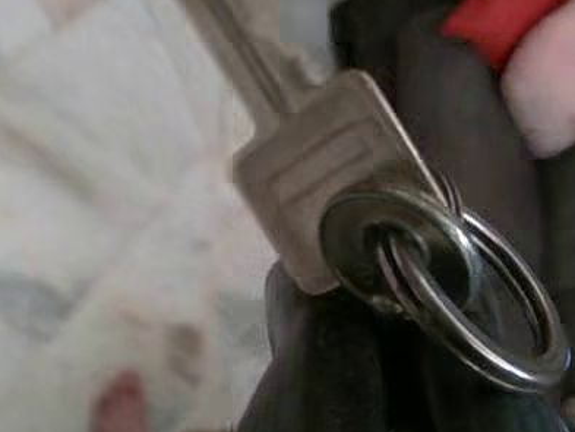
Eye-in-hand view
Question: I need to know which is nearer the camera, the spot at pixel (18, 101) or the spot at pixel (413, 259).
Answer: the spot at pixel (413, 259)

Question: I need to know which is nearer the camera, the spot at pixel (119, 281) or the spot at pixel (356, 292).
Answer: the spot at pixel (356, 292)

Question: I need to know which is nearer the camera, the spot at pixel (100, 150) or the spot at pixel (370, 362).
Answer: the spot at pixel (370, 362)

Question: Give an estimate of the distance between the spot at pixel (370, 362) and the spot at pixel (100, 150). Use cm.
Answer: 98.6 cm

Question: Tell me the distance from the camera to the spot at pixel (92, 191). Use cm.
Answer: 96.4 cm

